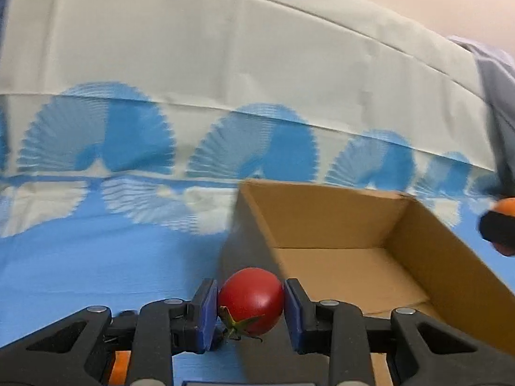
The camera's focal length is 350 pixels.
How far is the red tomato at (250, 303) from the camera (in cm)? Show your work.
Physical span: about 3.0 cm
Edges: (249, 267), (252, 336)
Span in pixels = sqrt((252 - 249)^2 + (336 - 267)^2) = 69 px
Distance from the camera = focal length * physical span / span in pixels = 350 * 3.0 / 69 = 15.2 cm
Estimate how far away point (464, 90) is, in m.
0.838
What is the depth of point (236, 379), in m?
0.328
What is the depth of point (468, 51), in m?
0.830
